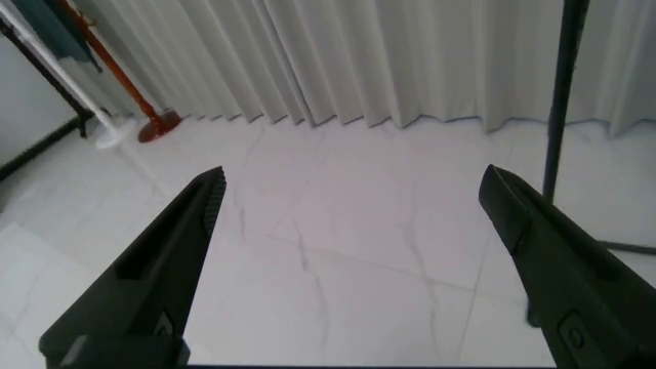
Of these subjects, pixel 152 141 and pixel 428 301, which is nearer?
pixel 428 301

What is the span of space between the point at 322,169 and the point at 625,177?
115.3 centimetres

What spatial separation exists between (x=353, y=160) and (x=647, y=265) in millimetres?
1087

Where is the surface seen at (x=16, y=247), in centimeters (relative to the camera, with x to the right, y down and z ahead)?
(-204.1, 40.7, 213.9)

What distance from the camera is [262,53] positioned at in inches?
65.78

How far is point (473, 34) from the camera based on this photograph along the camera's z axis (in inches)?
48.90

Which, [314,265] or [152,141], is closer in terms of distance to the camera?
[314,265]

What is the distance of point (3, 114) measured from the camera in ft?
9.624

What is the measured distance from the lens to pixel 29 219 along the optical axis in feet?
7.778

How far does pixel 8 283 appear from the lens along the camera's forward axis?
1.872m

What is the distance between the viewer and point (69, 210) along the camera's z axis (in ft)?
7.422

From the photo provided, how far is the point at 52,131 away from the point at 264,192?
2.934m

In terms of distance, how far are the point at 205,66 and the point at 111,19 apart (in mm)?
731

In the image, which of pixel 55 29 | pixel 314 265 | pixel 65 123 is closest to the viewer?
pixel 314 265

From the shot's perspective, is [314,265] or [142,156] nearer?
[314,265]

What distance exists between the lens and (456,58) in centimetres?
133.8

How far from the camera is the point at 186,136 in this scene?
2.437 metres

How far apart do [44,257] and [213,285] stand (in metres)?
1.348

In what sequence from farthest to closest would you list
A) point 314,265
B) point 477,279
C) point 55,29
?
point 55,29
point 314,265
point 477,279

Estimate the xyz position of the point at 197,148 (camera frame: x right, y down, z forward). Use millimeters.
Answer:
(-889, -259, 2265)

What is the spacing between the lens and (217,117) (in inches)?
97.52

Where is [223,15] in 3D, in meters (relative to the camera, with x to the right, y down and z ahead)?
(-0.514, -0.850, 1.639)

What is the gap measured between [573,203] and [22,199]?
371.5cm
